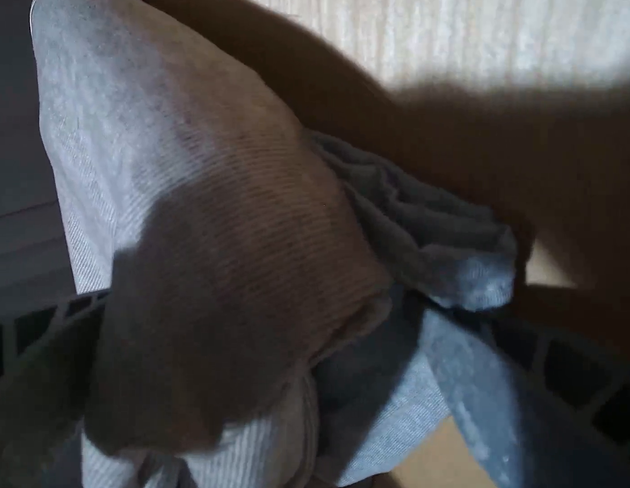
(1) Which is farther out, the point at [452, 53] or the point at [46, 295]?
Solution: the point at [46, 295]
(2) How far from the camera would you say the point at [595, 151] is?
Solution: 8 centimeters
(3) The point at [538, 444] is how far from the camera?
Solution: 7 centimeters
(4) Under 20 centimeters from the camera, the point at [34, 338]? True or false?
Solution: true
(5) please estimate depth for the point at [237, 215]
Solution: 9 centimeters
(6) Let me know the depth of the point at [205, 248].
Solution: 9 centimeters
